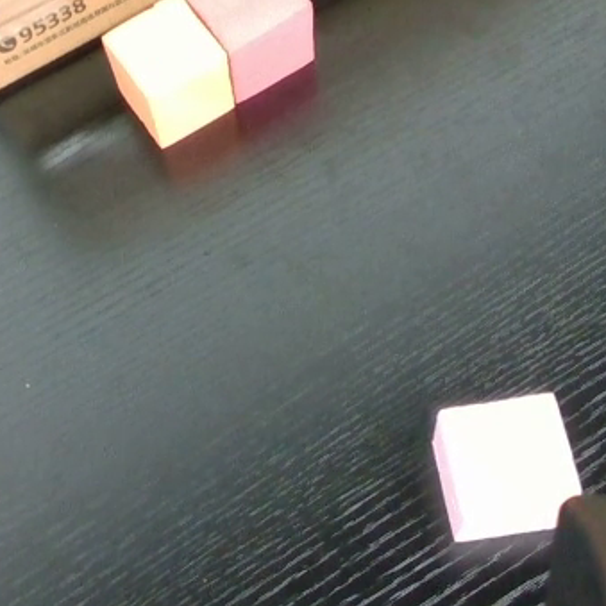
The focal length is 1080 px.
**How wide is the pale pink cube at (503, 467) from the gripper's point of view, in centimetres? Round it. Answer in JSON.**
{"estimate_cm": 5}

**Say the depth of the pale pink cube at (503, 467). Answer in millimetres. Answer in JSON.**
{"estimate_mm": 336}

